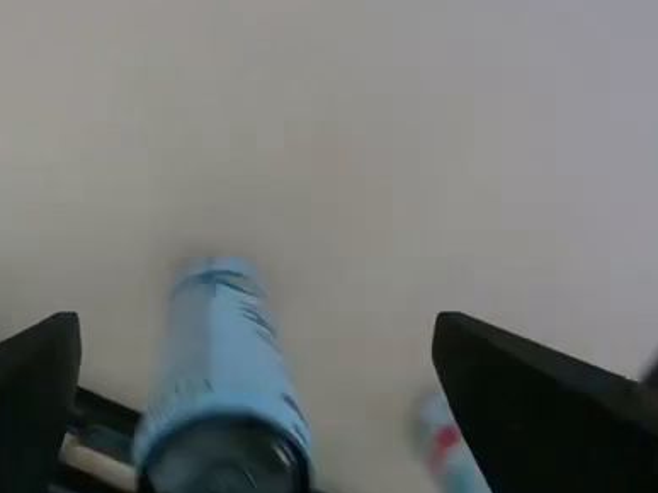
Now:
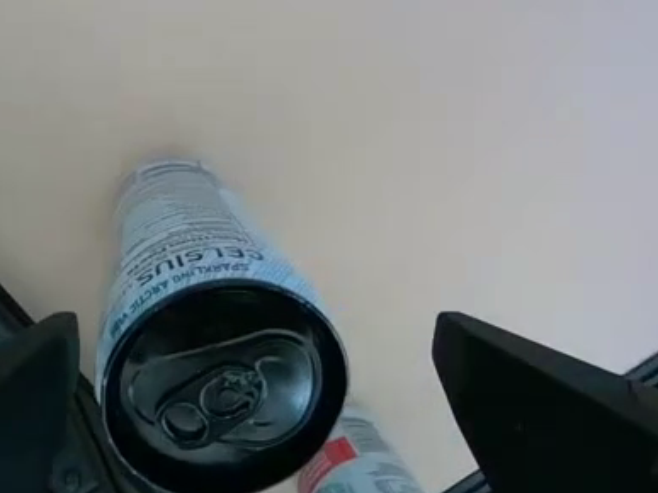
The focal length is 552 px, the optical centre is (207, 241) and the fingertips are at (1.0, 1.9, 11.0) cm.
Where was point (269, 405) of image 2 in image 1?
[259, 491]
